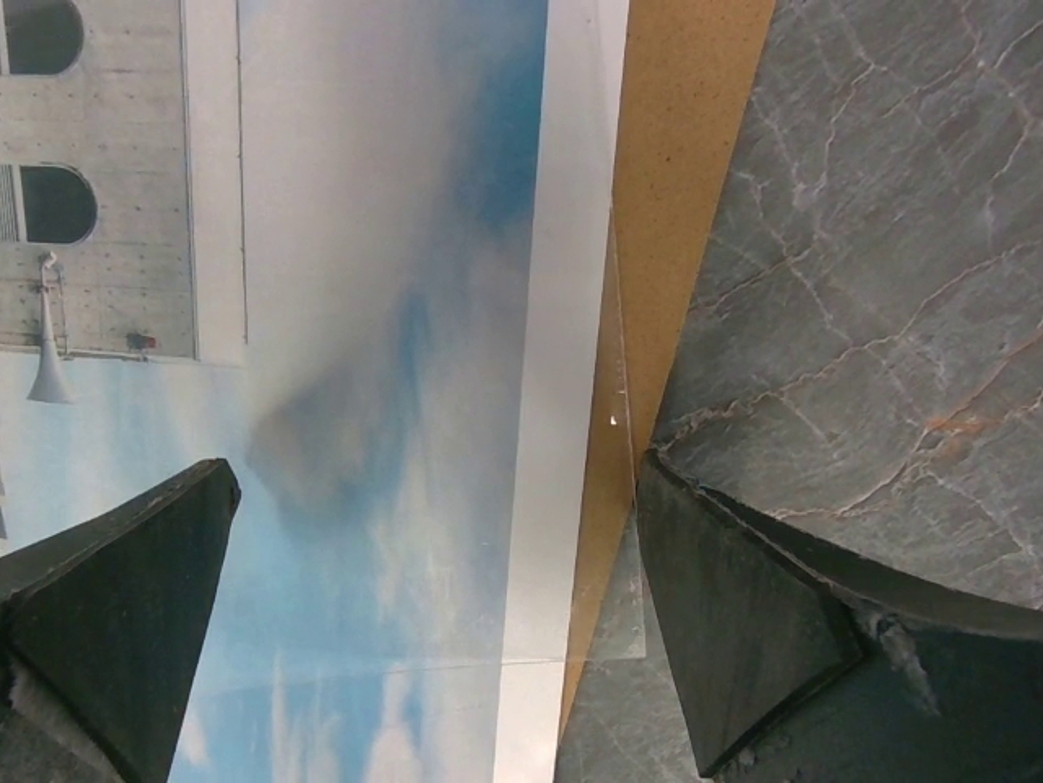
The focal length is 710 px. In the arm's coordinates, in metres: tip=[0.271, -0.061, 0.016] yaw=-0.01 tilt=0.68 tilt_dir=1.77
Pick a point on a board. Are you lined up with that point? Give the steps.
Board: at (639, 327)
Going straight down, the gripper lands at: (436, 462)
Gap right in the image ≈ 0.042 m
Gap up in the image ≈ 0.030 m
Image right, in the arm's axes = (cos(yaw), sin(yaw)) = (cos(-0.01), sin(-0.01)) = (1.000, -0.010)
Image up, in the arm's axes = (-sin(yaw), cos(yaw)) = (0.010, 1.000)
Move = gap right × image right + gap up × image up = 0.042 × (1.000, -0.010) + 0.030 × (0.010, 1.000) = (0.042, 0.030) m
Target = tip + move = (0.271, -0.061) + (0.042, 0.030) = (0.313, -0.031) m
Distance to move = √(0.042² + 0.030²) = 0.052 m
Lined up (within 0.02 m)? 0.052 ≥ 0.02, so no
